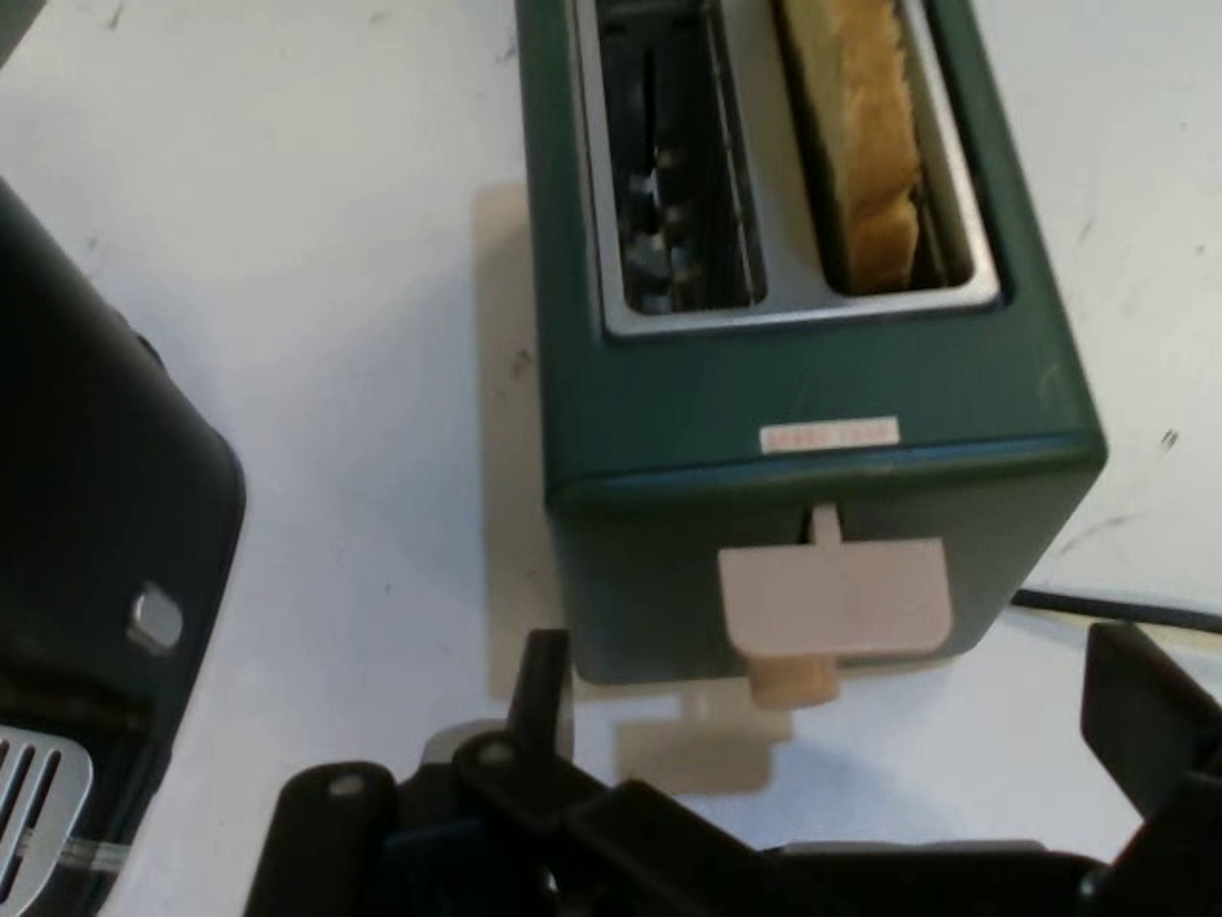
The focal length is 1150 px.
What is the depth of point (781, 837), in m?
0.387
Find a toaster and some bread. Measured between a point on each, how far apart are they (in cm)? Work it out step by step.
Toaster: pixel (802, 423), depth ~ 26.3 cm
Bread: pixel (863, 134), depth ~ 25.3 cm
Difference across the image ~ 6.4 cm
Depth difference = 26.3 - 25.3 = 1.0 cm
Total distance = sqrt(difference across the image**2 + depth difference**2) = sqrt(6.4**2 + 1.0**2) = 6.5 cm
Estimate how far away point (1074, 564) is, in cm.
42.3
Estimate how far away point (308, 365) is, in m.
0.476
